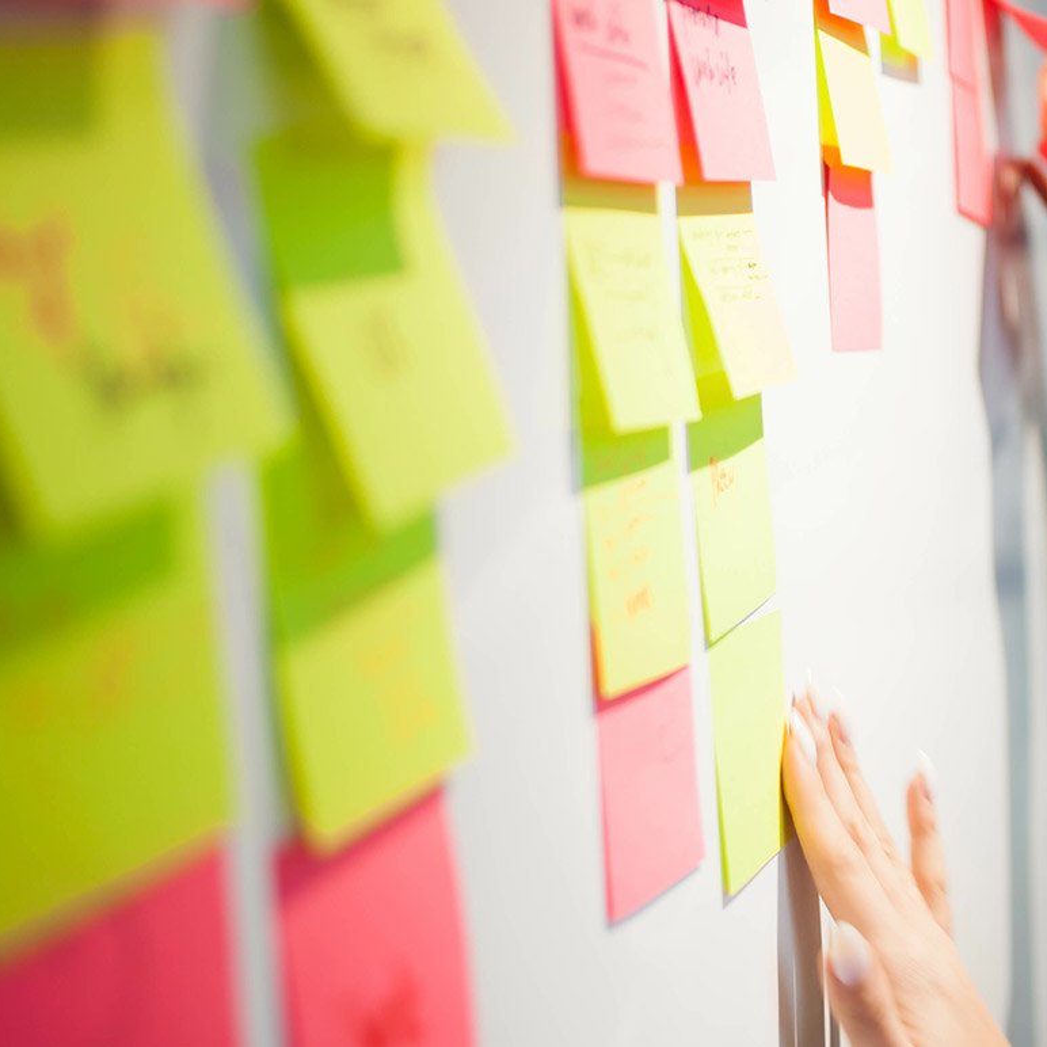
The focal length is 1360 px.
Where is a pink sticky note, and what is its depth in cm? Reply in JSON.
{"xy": [650, 791], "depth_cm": 38.1}
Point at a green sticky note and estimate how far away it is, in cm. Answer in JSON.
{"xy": [72, 697], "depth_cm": 22.4}
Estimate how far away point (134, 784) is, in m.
0.233
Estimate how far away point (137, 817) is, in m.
0.233
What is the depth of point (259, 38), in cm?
25.1
